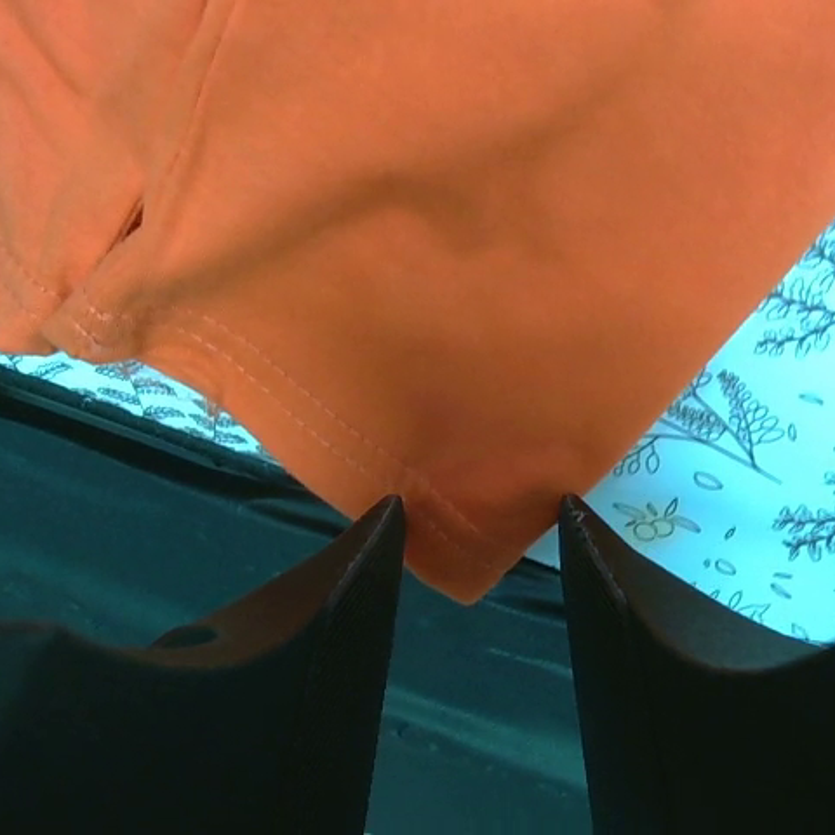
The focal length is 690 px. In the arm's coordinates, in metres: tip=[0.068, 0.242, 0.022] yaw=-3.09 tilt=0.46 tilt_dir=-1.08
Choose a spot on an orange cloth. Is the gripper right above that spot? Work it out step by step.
Orange cloth: pixel (444, 239)
Going straight down, the gripper lands at: (483, 503)
Gap right in the picture ≈ -0.007 m
Gap up in the picture ≈ 0.057 m
Picture right, in the arm's axes = (cos(yaw), sin(yaw)) = (cos(-3.09), sin(-3.09)) = (-0.999, -0.052)
Picture up, in the arm's axes = (-sin(yaw), cos(yaw)) = (0.052, -0.999)
Move = gap right × picture right + gap up × picture up = -0.007 × (-0.999, -0.052) + 0.057 × (0.052, -0.999) = (0.010, -0.057) m
Goal = tip + move = (0.068, 0.242) + (0.010, -0.057) = (0.078, 0.185) m
Distance to move = √(0.010² + (-0.057)²) = 0.058 m
Lined up (within 0.02 m)? 0.058 ≥ 0.02, so no
